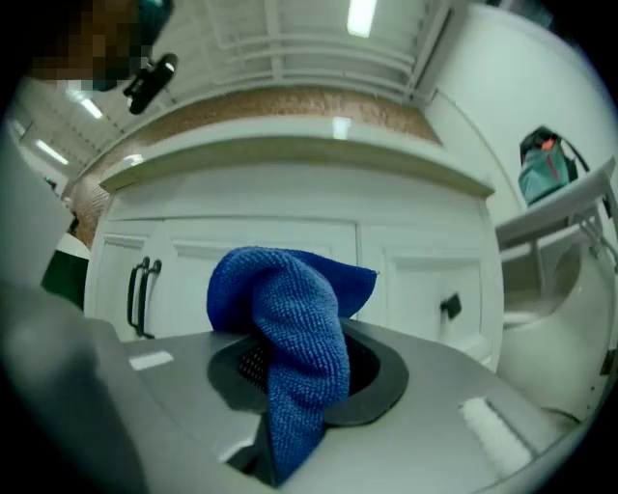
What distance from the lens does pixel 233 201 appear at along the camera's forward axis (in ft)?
0.59

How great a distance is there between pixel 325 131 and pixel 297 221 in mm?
125

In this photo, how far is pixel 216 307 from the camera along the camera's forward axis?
65 millimetres

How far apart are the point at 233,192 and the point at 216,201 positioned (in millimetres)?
27

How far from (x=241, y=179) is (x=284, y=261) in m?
0.18

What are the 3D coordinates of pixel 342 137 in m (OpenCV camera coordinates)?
(0.041, -0.139, 0.160)

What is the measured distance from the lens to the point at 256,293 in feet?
0.22

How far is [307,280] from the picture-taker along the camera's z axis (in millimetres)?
65

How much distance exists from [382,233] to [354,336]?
0.14 m

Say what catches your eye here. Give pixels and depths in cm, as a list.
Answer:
- cloth [289, 328]: 5.9 cm
- cabinet [260, 241]: 16.6 cm

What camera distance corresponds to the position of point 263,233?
0.17m

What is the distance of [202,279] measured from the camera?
6.17 inches

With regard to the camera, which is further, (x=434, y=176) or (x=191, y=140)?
(x=434, y=176)

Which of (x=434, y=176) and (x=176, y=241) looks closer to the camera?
(x=176, y=241)

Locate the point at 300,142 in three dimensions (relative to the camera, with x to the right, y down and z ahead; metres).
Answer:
(-0.013, -0.138, 0.170)

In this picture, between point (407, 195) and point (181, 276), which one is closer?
point (181, 276)

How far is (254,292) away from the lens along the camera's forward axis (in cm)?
6.9

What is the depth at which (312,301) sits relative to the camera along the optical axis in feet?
0.20
